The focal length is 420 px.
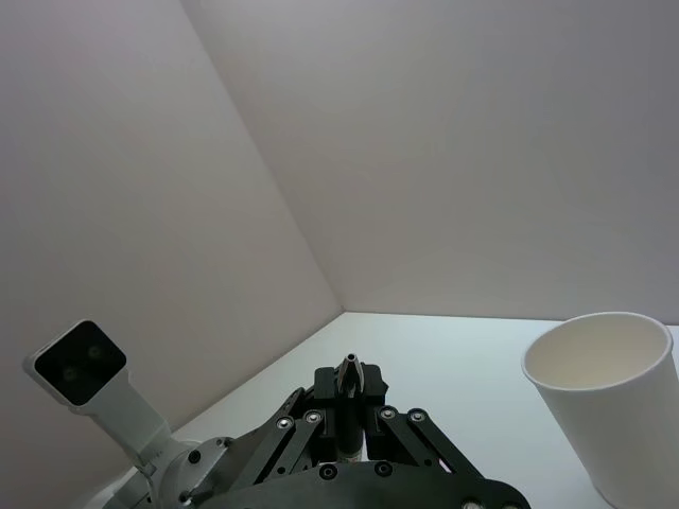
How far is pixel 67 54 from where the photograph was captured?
744 millimetres

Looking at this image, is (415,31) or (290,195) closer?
(415,31)

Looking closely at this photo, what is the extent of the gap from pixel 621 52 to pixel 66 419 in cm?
95.5

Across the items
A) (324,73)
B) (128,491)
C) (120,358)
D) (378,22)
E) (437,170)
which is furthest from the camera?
(324,73)

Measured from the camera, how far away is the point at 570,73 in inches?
14.94

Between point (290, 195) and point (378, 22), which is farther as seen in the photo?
point (290, 195)

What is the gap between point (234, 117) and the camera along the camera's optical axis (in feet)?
2.908

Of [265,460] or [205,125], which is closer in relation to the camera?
[265,460]

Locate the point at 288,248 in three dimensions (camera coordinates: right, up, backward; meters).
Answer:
(-0.111, 0.015, -0.945)

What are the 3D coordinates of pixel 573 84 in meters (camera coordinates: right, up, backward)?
(0.218, 0.158, -0.382)

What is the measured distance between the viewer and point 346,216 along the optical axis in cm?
79.0

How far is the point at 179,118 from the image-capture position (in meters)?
0.834

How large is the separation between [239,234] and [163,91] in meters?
0.318

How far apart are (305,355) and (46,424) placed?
0.476 metres

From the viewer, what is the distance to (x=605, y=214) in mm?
421

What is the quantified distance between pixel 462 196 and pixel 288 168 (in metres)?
0.426

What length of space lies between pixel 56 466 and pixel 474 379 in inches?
29.46

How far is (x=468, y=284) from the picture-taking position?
632 mm

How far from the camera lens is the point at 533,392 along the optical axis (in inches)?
16.99

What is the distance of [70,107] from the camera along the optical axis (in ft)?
2.449

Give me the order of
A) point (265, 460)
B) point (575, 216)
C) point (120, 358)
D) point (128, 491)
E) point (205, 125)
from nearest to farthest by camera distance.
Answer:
point (265, 460)
point (120, 358)
point (128, 491)
point (575, 216)
point (205, 125)

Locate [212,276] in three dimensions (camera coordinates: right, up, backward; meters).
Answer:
(-0.259, -0.044, -0.869)

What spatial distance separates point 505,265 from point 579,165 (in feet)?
0.579
